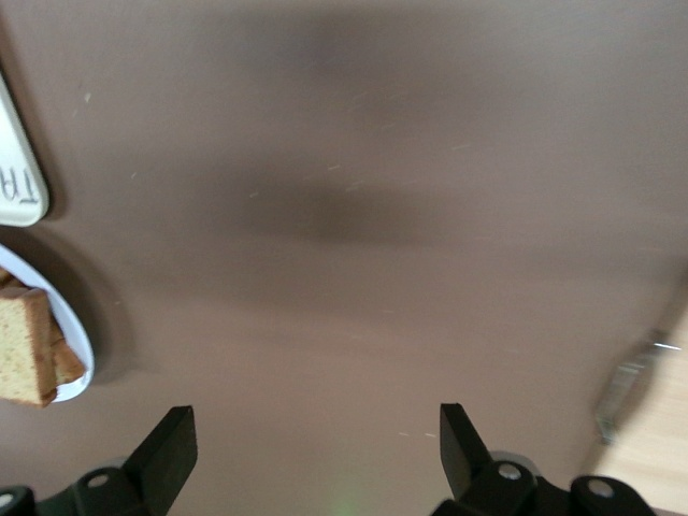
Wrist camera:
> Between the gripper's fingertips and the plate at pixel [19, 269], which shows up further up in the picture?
the plate at pixel [19, 269]
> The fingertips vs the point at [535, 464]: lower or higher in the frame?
higher
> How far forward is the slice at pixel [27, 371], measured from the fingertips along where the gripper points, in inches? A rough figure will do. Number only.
8
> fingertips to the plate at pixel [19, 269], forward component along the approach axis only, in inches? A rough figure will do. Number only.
8
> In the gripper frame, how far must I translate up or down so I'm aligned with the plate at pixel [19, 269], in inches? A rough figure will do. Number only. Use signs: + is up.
1
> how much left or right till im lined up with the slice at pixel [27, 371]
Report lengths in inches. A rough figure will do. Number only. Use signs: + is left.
11
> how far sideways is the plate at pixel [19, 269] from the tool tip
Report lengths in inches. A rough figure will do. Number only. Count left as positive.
11
